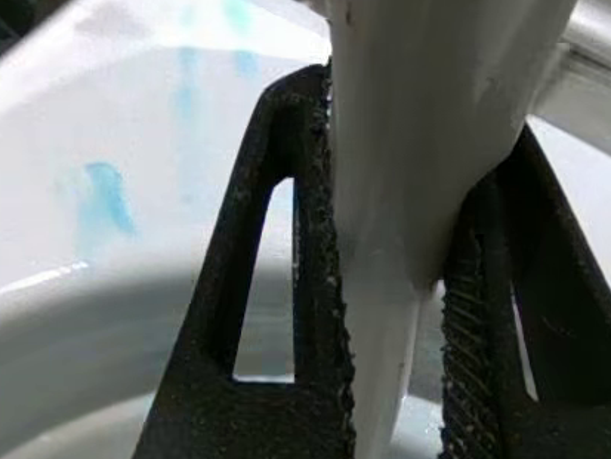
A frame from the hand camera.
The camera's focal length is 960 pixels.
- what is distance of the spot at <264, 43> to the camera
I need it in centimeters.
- 28.4 centimeters
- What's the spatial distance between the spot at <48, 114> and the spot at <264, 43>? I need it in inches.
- 2.7 inches
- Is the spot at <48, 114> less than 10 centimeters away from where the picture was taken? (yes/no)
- no
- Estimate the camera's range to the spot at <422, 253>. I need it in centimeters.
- 10.5 centimeters
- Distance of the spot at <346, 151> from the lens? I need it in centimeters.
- 9.5 centimeters
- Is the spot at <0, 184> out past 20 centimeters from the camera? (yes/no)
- yes
